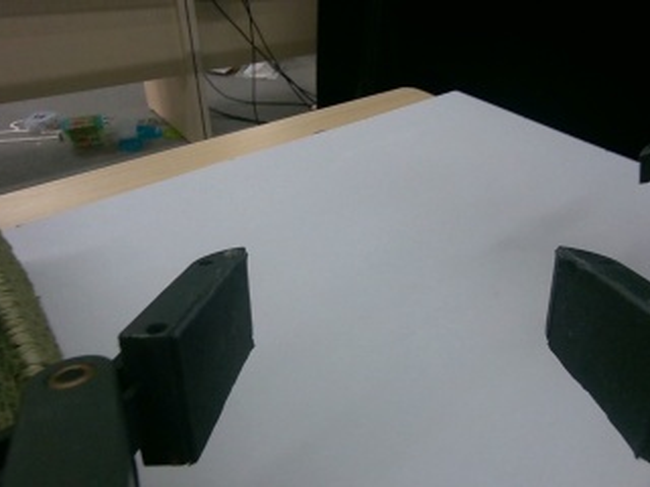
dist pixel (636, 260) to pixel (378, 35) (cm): 129
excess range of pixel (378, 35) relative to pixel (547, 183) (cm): 97
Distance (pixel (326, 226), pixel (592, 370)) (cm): 33
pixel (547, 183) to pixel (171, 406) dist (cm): 51
